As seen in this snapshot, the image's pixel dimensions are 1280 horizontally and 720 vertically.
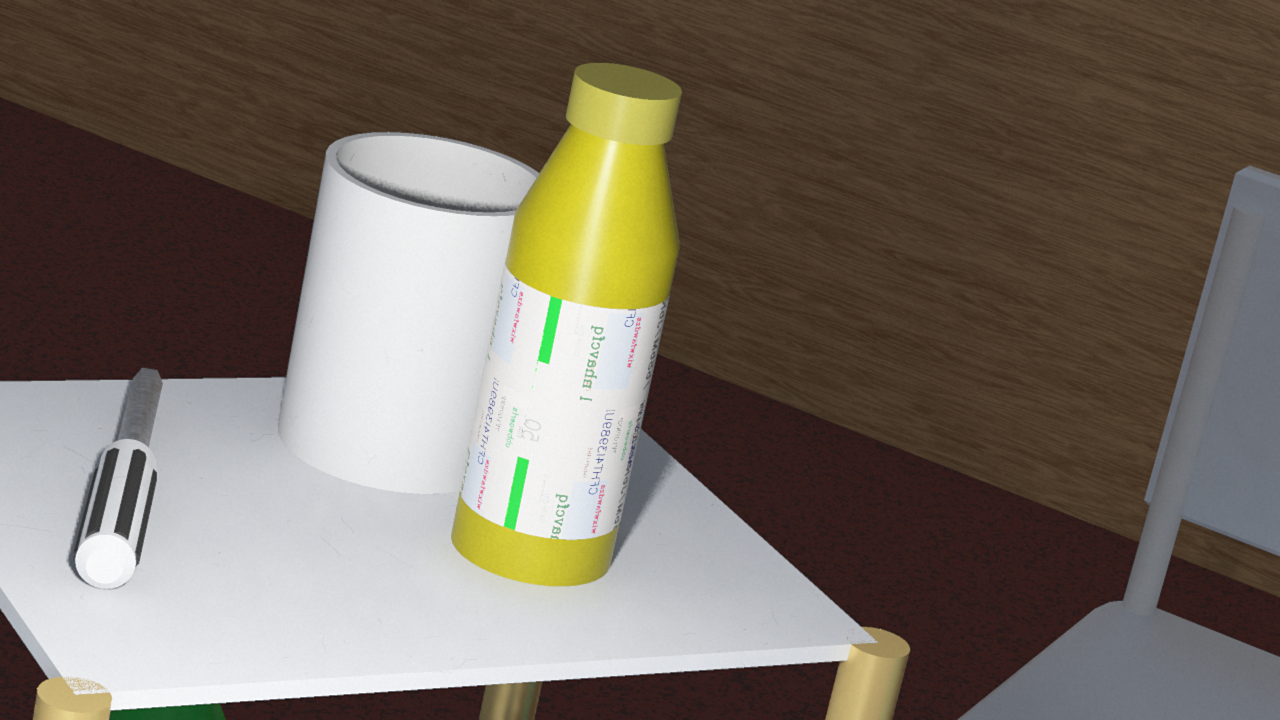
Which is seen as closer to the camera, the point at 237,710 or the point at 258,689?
the point at 258,689

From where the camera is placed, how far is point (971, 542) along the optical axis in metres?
4.082

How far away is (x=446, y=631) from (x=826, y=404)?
11.340 ft

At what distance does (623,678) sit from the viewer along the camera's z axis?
3.552 metres

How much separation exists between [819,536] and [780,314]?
446mm

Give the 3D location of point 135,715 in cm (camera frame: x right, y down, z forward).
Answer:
(-21.0, 14.8, 140.2)

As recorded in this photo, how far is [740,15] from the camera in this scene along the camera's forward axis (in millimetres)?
4288

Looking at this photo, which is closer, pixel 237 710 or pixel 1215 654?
pixel 1215 654

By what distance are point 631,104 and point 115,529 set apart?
17.9 cm

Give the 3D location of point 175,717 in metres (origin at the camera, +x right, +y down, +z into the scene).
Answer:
(-0.193, 0.149, 1.399)

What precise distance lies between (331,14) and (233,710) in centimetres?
151.1

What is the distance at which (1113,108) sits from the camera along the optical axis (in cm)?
407.5

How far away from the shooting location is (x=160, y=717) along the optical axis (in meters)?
1.398

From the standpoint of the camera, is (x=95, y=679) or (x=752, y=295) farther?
(x=752, y=295)

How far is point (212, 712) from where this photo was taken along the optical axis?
1410 mm

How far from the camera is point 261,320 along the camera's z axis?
4.288m

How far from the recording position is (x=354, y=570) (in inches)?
36.90
